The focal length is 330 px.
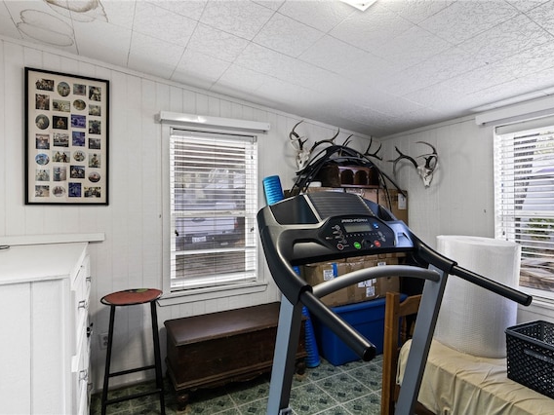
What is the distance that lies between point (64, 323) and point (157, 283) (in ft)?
5.23

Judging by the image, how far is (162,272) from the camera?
2760mm

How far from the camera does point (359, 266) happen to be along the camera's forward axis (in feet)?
10.3

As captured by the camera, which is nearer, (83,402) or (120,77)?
(83,402)

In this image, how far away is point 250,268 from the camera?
3.17 meters

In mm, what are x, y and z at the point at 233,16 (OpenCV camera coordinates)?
(-238, -1049, 1785)

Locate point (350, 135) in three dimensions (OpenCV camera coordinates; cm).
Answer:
(84, -82, 377)

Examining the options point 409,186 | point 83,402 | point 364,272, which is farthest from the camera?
point 409,186

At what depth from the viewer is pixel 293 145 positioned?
11.1 feet

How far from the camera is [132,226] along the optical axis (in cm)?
266

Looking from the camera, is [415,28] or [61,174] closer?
[415,28]

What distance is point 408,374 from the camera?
50.1 inches

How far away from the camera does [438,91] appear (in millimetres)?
2568

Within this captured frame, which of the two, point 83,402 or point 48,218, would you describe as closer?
point 83,402

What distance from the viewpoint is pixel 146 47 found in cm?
223

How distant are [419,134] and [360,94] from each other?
1155 millimetres

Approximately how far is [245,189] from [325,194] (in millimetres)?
2050

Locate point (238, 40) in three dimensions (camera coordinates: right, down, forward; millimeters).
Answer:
(-240, -1037, 2022)

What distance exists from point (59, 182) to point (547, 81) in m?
3.57

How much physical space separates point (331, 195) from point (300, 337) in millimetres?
1991

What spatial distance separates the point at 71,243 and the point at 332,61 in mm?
2279

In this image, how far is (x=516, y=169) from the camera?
110 inches

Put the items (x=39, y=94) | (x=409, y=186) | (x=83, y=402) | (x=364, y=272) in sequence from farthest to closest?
(x=409, y=186) → (x=39, y=94) → (x=83, y=402) → (x=364, y=272)
